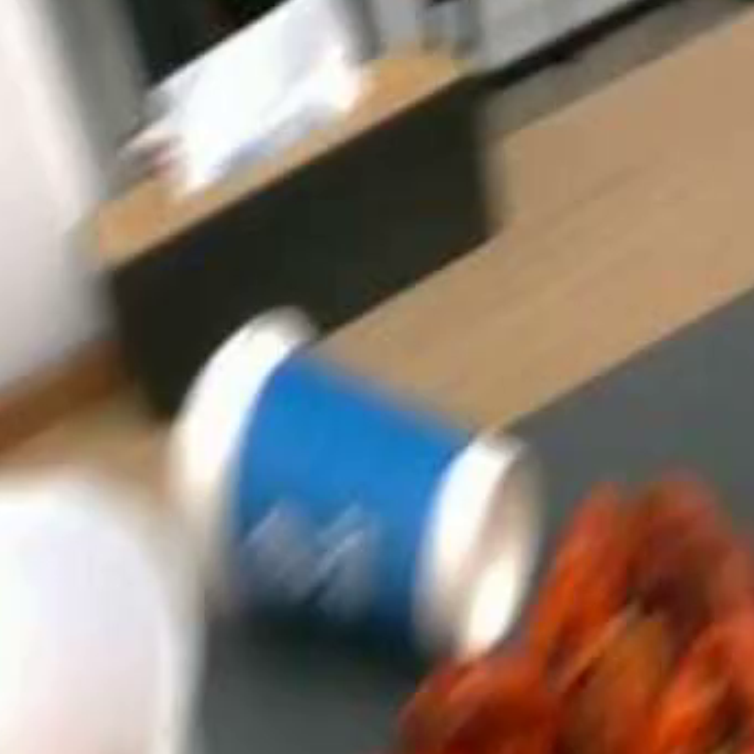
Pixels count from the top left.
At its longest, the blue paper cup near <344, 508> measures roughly 13.7 cm.
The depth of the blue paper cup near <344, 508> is 37.5 cm.
